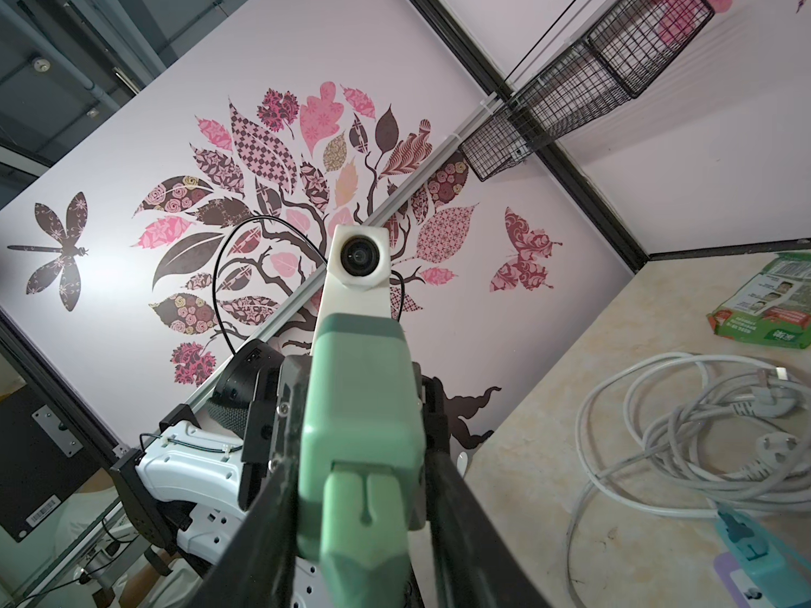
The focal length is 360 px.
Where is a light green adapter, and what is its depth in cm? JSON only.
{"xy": [364, 429], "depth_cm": 7.8}
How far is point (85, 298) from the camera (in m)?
0.701
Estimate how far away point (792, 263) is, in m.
0.486
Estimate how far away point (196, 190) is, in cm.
73.0
